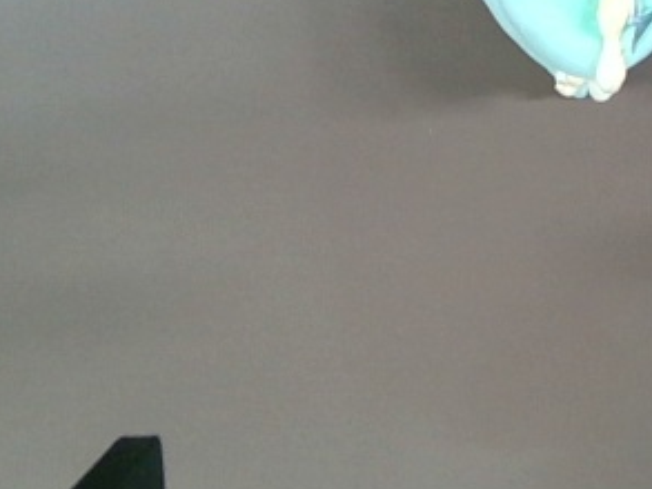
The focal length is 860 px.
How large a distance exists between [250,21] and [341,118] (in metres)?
0.083

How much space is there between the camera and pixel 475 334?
0.593 meters

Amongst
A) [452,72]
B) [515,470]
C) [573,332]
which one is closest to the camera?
[452,72]

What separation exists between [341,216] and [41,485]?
0.997 feet

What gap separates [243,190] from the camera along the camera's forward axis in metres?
0.584

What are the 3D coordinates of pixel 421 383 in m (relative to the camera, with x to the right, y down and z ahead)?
(0.068, 0.096, 0.611)

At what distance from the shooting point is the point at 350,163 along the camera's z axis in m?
0.566

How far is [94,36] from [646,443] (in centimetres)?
46.3

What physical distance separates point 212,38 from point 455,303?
235 mm

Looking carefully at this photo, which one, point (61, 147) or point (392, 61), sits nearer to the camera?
point (392, 61)

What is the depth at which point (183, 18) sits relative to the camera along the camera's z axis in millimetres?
551

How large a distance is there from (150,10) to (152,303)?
198 mm

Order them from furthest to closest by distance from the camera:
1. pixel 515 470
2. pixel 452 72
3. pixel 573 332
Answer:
pixel 515 470 → pixel 573 332 → pixel 452 72

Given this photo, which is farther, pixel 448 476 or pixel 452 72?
pixel 448 476

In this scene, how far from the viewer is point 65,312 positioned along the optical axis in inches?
24.97

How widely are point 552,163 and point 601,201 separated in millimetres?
42

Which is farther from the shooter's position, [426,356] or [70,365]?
[70,365]

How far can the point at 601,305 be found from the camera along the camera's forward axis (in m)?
0.571

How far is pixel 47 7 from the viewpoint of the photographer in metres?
0.563

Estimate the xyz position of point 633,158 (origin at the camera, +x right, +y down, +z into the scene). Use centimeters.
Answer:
(19.8, -5.4, 53.3)

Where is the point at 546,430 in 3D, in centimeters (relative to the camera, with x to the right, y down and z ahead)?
(15.6, 13.2, 60.9)

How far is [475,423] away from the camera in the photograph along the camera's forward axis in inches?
24.22

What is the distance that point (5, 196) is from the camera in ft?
2.007
